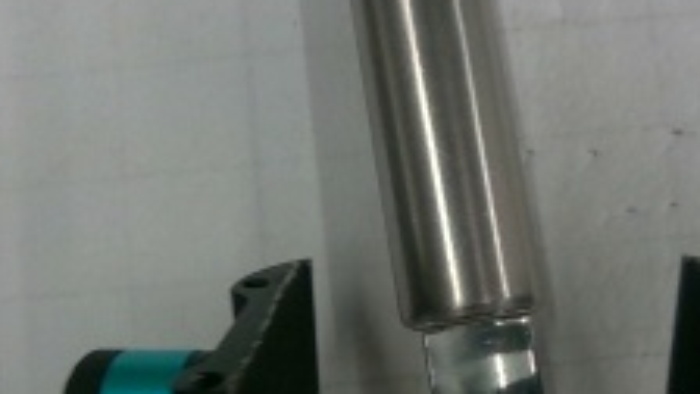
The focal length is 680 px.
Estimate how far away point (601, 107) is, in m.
0.118
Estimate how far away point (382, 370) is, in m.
0.115
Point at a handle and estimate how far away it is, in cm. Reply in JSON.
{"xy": [435, 85], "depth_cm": 10.0}
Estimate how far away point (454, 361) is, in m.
0.098
